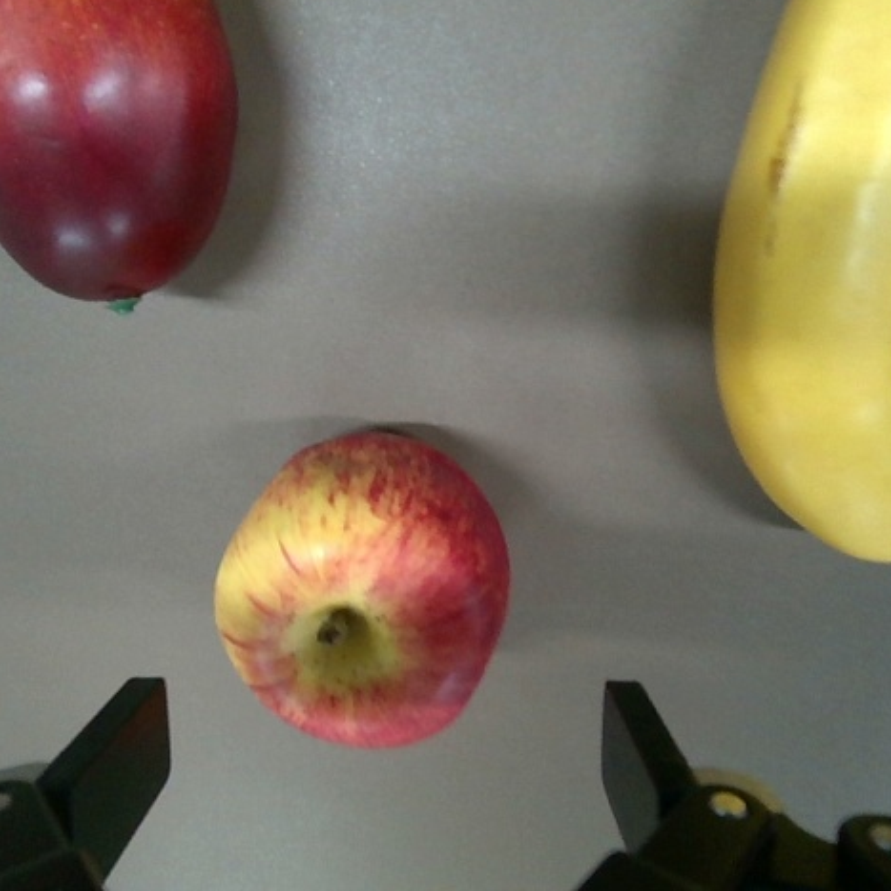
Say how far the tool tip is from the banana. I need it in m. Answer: About 0.167 m from the banana.
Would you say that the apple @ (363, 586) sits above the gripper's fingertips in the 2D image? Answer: Yes.
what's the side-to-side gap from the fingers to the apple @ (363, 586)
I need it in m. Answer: Maybe 0.005 m to the left.
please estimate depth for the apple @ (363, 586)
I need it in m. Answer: The camera is 0.163 m from the apple @ (363, 586).
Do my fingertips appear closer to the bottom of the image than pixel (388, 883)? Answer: No.
